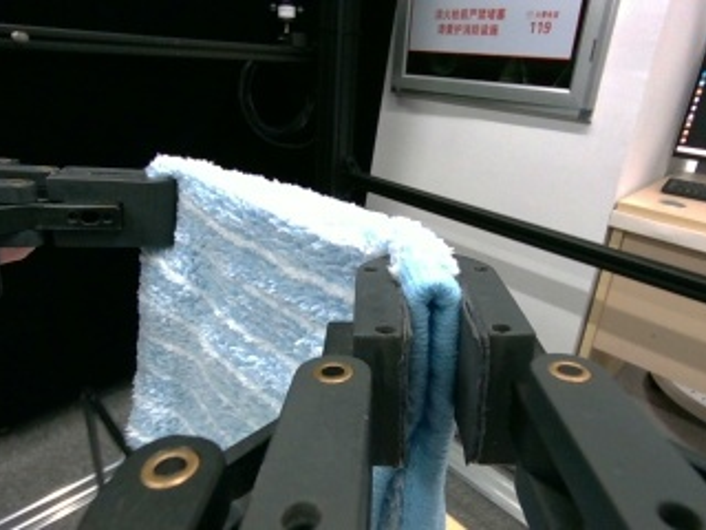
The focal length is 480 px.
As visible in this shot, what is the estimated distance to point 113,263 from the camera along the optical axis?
50.97 inches

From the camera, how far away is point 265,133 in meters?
1.346

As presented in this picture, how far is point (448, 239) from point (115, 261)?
37.75 inches

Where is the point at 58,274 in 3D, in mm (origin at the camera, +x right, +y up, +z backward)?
(-723, -24, -1211)

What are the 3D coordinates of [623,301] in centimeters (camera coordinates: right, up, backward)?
(69.4, -9.3, -118.8)

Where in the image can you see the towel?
(243, 299)

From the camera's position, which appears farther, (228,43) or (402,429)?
(228,43)

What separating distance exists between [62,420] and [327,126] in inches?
44.66

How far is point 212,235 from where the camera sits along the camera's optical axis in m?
0.173

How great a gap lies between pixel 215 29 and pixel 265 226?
1.185m

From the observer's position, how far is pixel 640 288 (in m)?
1.150

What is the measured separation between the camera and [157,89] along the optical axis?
44.88 inches

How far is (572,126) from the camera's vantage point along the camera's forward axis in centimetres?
113.5

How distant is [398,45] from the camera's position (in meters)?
1.408

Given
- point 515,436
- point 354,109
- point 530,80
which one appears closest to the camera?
point 515,436

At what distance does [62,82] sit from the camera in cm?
100.7

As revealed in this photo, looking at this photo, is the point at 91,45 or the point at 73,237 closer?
the point at 73,237

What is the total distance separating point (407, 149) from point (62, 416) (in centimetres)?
129.8
